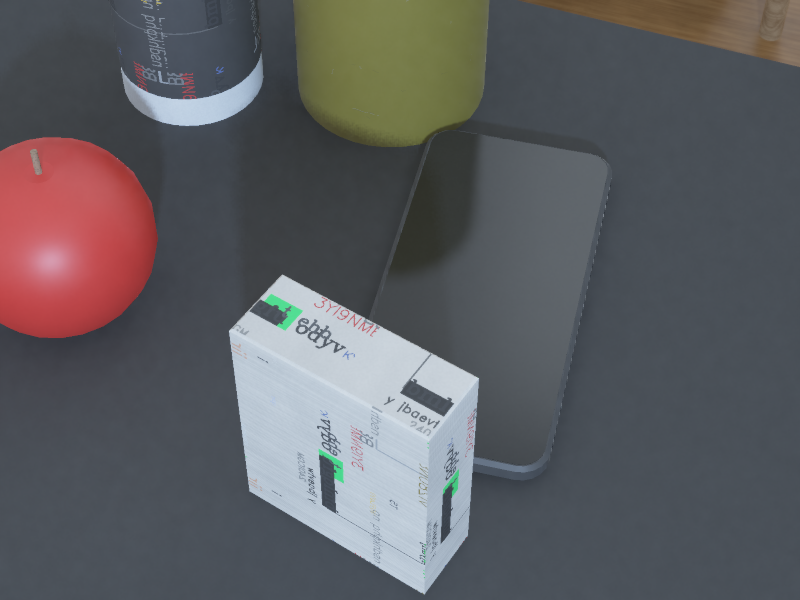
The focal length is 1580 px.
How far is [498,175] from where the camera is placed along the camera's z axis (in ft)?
2.069

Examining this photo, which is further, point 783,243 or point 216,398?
point 783,243

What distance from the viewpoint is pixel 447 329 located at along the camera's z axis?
58.1cm

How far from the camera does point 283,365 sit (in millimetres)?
471

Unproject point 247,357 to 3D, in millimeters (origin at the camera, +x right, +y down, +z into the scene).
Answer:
(-46, 17, 481)

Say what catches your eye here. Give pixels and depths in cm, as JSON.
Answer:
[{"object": "box", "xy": [355, 431], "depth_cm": 47.2}]

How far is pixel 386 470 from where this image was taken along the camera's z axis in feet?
1.567

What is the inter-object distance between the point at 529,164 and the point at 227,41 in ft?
0.428

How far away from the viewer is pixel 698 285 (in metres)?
0.606

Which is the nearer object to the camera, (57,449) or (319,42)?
(57,449)

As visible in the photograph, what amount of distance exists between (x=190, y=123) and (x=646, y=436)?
0.234m

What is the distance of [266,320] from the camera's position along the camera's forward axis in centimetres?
47.8

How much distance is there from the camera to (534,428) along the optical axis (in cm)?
55.3

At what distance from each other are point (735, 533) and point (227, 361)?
0.191m

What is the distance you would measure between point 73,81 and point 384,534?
0.274 meters

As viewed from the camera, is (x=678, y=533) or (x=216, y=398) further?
(x=216, y=398)

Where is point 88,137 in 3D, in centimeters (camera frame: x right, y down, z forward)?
(-12.9, -6.7, 65.5)

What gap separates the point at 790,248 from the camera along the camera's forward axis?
61.8 centimetres
